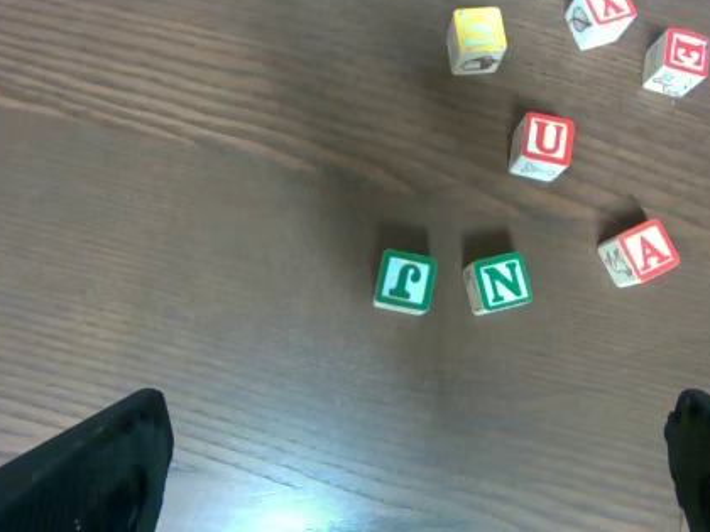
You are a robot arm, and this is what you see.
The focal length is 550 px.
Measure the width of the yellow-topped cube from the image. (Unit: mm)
36 millimeters
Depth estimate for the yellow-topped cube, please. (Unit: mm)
346 millimeters
